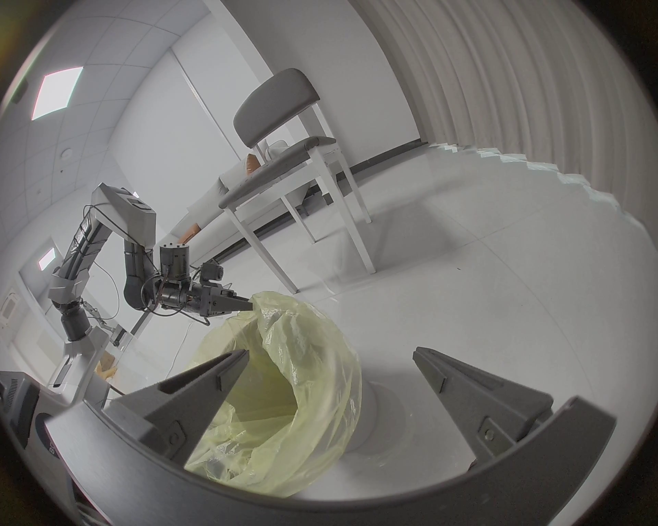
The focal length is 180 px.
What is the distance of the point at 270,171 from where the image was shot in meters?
0.396

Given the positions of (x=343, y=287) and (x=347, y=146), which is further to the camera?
(x=347, y=146)

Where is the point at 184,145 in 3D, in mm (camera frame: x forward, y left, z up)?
(1623, 1859, 1522)

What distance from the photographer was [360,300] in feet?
1.720

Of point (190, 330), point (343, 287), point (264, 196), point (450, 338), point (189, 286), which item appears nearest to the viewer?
point (189, 286)

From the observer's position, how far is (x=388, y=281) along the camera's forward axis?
1.725 ft

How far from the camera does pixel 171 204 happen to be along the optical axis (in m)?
2.025

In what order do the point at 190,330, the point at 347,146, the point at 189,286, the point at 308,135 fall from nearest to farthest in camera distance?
the point at 189,286, the point at 190,330, the point at 308,135, the point at 347,146

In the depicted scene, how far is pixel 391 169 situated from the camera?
55.44 inches

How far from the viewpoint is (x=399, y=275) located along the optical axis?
0.520m

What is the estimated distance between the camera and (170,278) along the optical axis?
0.770 ft

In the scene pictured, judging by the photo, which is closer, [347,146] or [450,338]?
[450,338]

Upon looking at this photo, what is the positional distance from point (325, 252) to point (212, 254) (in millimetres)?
1455

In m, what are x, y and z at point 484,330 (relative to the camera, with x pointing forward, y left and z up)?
(0.278, -0.325, -0.140)

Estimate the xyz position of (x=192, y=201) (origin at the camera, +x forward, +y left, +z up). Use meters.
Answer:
(2.018, 1.900, 0.868)

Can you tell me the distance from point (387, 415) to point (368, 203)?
1.038 metres

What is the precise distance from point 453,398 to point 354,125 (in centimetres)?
223.8

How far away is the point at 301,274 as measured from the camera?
80.7 centimetres

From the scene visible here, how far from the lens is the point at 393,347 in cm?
36.5

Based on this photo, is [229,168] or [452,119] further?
[229,168]

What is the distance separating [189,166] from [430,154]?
281.5 centimetres

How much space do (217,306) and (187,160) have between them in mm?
2650

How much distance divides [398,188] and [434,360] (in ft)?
3.817
